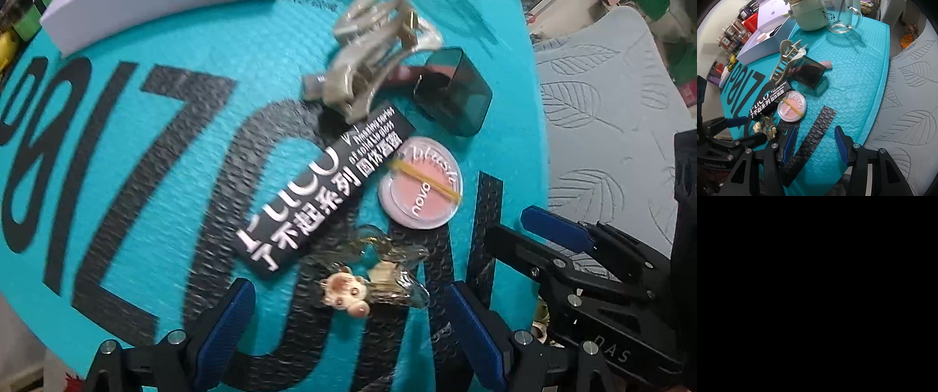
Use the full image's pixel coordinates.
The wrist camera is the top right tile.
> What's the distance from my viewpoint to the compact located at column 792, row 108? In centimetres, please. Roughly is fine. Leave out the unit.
15
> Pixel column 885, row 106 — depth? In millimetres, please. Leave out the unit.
211
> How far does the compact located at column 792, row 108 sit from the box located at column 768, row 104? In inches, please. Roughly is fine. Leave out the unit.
2
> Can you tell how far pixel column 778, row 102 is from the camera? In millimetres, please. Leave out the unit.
170
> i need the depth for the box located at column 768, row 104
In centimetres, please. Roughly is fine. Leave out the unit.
16
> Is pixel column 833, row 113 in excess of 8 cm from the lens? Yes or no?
Yes.
